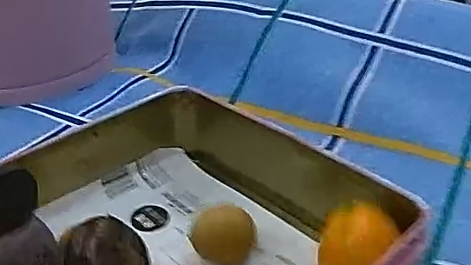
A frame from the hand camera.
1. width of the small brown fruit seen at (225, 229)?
My estimate is 0.027m.
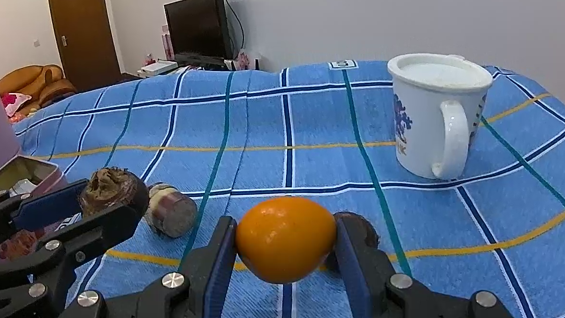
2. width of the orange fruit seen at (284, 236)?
My estimate is 0.037m.
